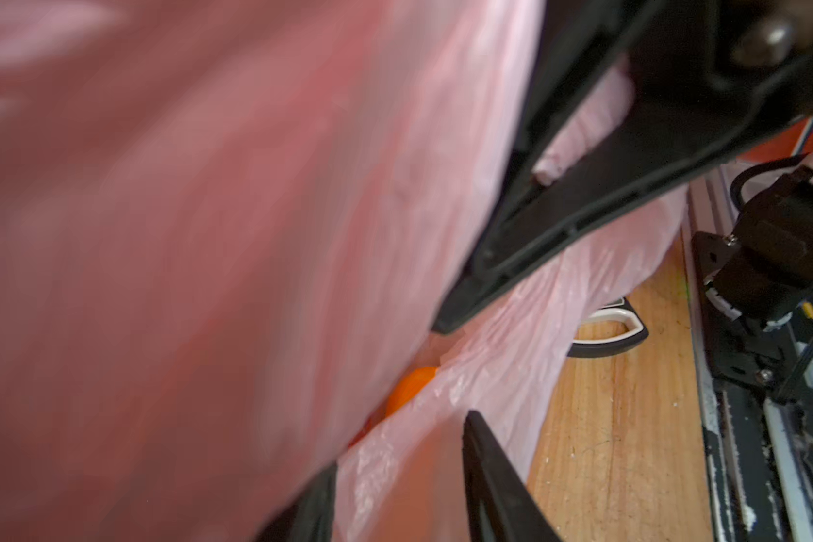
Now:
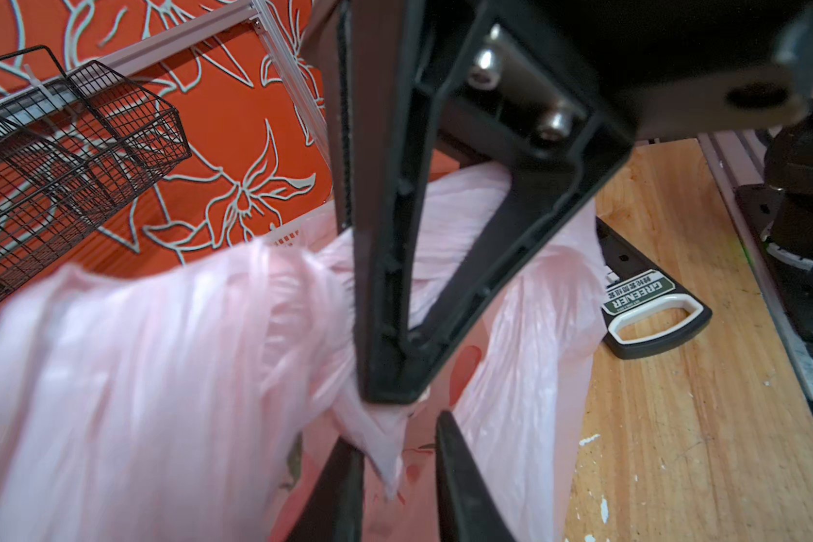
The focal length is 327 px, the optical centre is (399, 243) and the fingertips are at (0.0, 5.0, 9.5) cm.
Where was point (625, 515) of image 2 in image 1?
[530, 489]
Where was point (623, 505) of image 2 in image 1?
[531, 480]
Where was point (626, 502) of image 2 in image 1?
[534, 478]
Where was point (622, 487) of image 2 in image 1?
[534, 465]
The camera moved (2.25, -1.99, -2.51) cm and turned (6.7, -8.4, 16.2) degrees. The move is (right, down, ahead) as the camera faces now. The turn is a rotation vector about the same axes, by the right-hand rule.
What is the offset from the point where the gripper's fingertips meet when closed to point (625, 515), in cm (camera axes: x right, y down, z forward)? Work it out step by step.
Match in image 1: (530, 489)
Lens distortion: small, but non-square pixels can throw off triangulation
Estimated depth ≈ 24.5 cm
Right of the camera ≈ 16.9 cm
Down from the camera ≈ 19.2 cm
From the fingertips = (right, down, depth) − fingertips = (16.9, 19.2, 24.5) − (0.0, 5.0, 9.5) = (16.9, 14.2, 15.0) cm
Between the fingers? no
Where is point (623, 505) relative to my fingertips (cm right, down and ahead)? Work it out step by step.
Match in image 1: (531, 480)
Lens distortion: small, but non-square pixels can throw off triangulation
Estimated depth ≈ 24.8 cm
Right of the camera ≈ 17.0 cm
Down from the camera ≈ 18.7 cm
From the fingertips = (right, down, depth) − fingertips = (17.0, 18.7, 24.8) − (0.0, 5.0, 9.5) = (17.0, 13.7, 15.3) cm
Between the fingers? no
